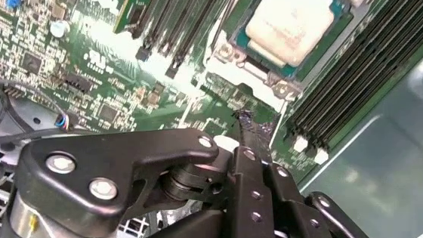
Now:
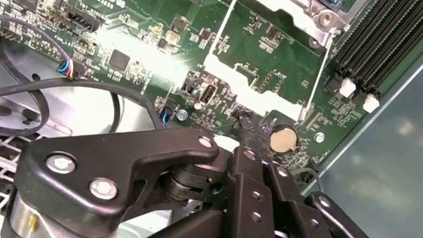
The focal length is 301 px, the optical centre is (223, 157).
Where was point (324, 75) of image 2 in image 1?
[282, 130]
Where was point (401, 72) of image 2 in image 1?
[349, 129]
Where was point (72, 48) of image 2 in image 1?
[68, 103]
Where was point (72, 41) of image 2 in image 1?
[68, 97]
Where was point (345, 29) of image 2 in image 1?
[299, 97]
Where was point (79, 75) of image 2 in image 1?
[74, 125]
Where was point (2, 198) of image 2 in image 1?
hidden
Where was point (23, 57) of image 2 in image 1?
[25, 104]
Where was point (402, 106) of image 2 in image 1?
[347, 159]
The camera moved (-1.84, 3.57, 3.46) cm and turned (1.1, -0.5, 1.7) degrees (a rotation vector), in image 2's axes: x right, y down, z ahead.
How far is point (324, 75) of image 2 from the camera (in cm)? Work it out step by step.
Match in image 1: (282, 130)
Lens distortion: small
Corrected for the turn = (282, 130) rotated by (-1.1, 0.5, -1.7) degrees = (284, 134)
Parallax in y = 134 - 75 = 59 px
Pixels from centre = 134 - 157 = -23 px
Depth = (focal length * move down - pixels from centre * move ahead) / parallax = (301 * 3.57 - (-23) * 3.46) / 59 = (1074.57 - (-79.58)) / 59 = 1154.15 / 59 = 19.6 cm
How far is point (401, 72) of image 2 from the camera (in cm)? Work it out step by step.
Match in image 1: (349, 129)
Lens distortion: small
Corrected for the turn = (349, 129) rotated by (-1.1, 0.5, -1.7) degrees = (351, 131)
Parallax in y = 131 - 72 = 59 px
Pixels from centre = 131 - 157 = -26 px
Depth = (focal length * move down - pixels from centre * move ahead) / parallax = (301 * 3.57 - (-26) * 3.46) / 59 = (1074.57 - (-89.96)) / 59 = 1164.53 / 59 = 19.7 cm
